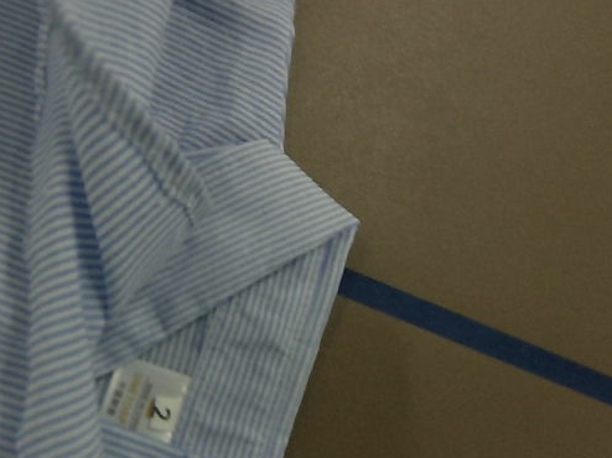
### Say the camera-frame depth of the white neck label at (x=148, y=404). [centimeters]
About 17.7 cm

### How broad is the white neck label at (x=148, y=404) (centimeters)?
About 2.4 cm

